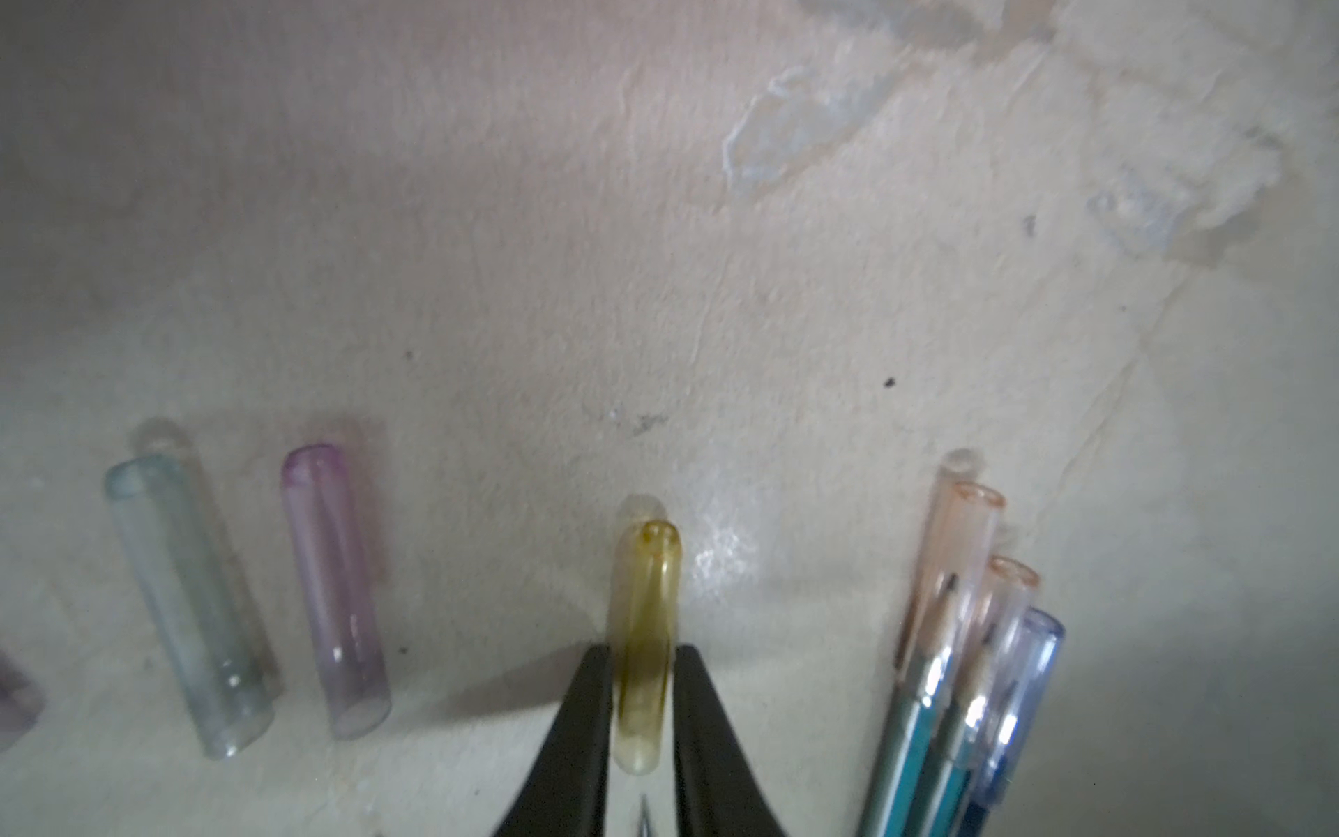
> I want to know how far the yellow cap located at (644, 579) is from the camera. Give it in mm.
The yellow cap located at (644, 579) is at a depth of 89 millimeters.
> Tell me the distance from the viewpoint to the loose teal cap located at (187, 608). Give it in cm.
The camera sees the loose teal cap located at (187, 608) at a depth of 7.9 centimeters.
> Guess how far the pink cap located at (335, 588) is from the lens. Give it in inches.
The distance from the camera to the pink cap located at (335, 588) is 3.1 inches.
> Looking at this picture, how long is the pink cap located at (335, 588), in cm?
At its longest, the pink cap located at (335, 588) measures roughly 5.3 centimeters.
